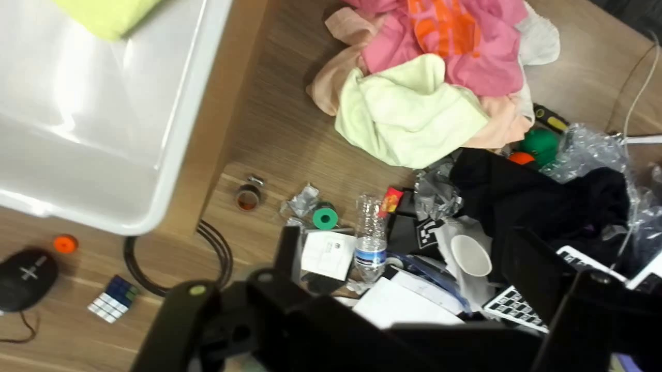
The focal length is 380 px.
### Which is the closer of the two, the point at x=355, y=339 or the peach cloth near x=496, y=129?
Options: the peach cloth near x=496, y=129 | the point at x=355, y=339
the point at x=355, y=339

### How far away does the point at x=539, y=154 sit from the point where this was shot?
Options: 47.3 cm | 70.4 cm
70.4 cm

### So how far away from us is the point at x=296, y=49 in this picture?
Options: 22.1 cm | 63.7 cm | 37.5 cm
63.7 cm

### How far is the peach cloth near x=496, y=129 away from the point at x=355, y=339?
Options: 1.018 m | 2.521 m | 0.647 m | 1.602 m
0.647 m

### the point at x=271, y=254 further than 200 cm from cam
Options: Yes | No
No

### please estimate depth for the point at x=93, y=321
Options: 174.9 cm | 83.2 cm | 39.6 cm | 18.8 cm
83.2 cm

